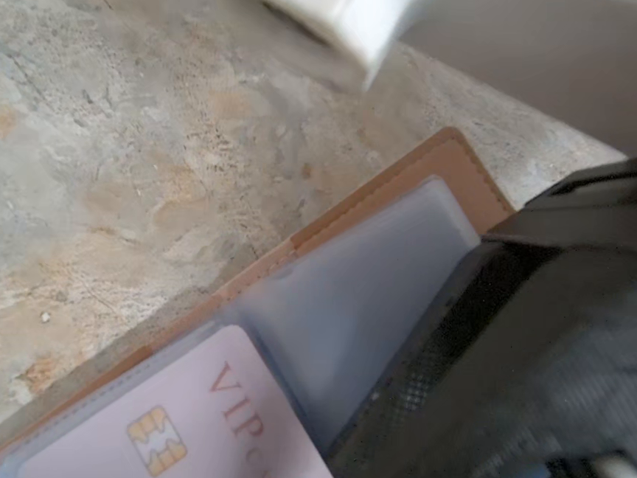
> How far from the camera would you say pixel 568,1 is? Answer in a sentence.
Pixel 568,1 sits about 7.9 centimeters away.
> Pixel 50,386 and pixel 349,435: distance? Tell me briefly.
Looks like 6.6 centimeters.
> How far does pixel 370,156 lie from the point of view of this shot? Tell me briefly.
About 15.7 centimeters.
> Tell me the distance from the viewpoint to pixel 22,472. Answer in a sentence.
Pixel 22,472 sits about 8.3 centimeters away.
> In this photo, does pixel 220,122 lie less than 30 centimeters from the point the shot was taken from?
yes
